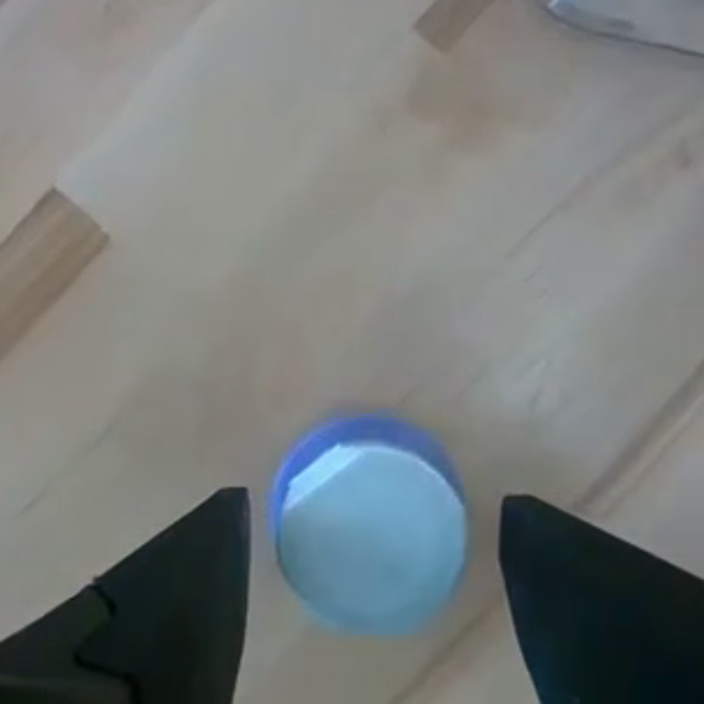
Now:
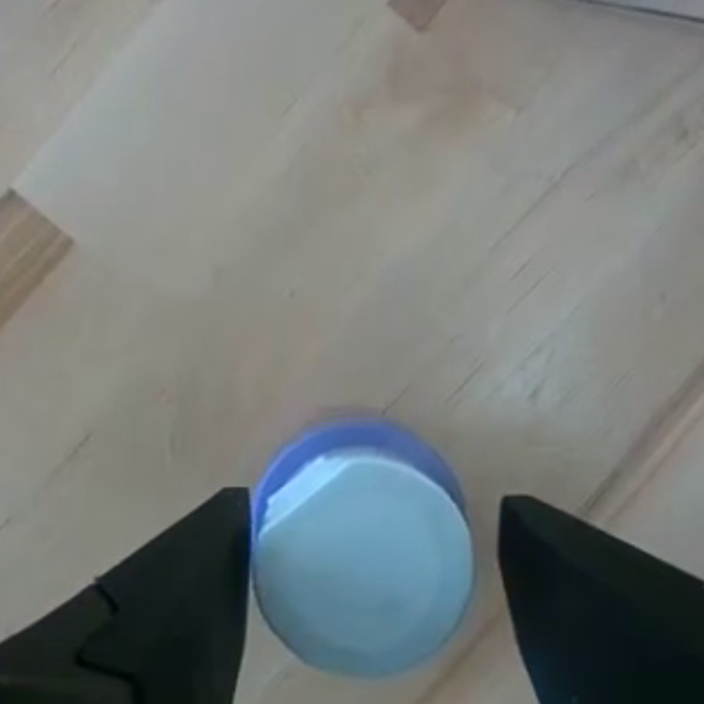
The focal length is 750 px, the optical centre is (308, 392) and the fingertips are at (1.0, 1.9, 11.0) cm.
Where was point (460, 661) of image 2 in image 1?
[464, 634]
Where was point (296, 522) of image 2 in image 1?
[316, 500]
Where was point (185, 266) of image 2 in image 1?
[213, 265]
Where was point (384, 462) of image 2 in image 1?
[393, 452]
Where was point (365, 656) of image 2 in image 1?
[372, 618]
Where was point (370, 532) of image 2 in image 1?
[379, 509]
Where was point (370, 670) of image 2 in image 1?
[379, 623]
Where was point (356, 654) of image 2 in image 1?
[365, 616]
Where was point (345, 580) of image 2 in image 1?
[357, 547]
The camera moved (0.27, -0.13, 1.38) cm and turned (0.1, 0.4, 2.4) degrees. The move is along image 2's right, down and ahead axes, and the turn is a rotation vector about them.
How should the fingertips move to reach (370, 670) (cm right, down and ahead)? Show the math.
Same point in image 1: (379, 623)
Lens distortion: small
Without the rotation = (379, 623) rotated by (-0.1, -0.4, -2.4) degrees = (383, 621)
Shift in y = 621 - 670 = -49 px
Pixels from centre = 621 - 392 = 229 px
Depth = (focal length * move down - pixels from centre * move ahead) / shift = (750 * (-0.13) - 229 * 1.38) / (-49) = (-97.5 - 316.02) / (-49) = -413.52 / (-49) = 8.4 cm
Right of the camera = (x - centre x) * depth / focal length = (370 - 308) * 8.4 / 750 = 0.7 cm
Down from the camera = (y - centre y) * depth / focal length = (670 - 392) * 8.4 / 750 = 3.1 cm
From the fingertips = (right, down, depth) - fingertips = (0.7, 3.1, 8.4) - (1.0, 1.9, 11.0) = (-0.3, 1.2, -2.6) cm
Would the fingertips close on that exact spot? maybe
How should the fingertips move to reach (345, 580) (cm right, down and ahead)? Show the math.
Same point in image 1: (357, 547)
Lens distortion: small
Without the rotation = (357, 547) rotated by (-0.1, -0.4, -2.4) degrees = (358, 546)
Shift in y = 546 - 580 = -34 px
Pixels from centre = 546 - 392 = 154 px
Depth = (focal length * move down - pixels from centre * move ahead) / shift = (750 * (-0.13) - 154 * 1.38) / (-34) = (-97.5 - 212.52) / (-34) = -310.02 / (-34) = 9.1 cm
Right of the camera = (x - centre x) * depth / focal length = (345 - 308) * 9.1 / 750 = 0.4 cm
Down from the camera = (y - centre y) * depth / focal length = (580 - 392) * 9.1 / 750 = 2.3 cm
From the fingertips = (right, down, depth) - fingertips = (0.4, 2.3, 9.1) - (1.0, 1.9, 11.0) = (-0.6, 0.4, -1.9) cm
Would the fingertips close on that exact spot? yes
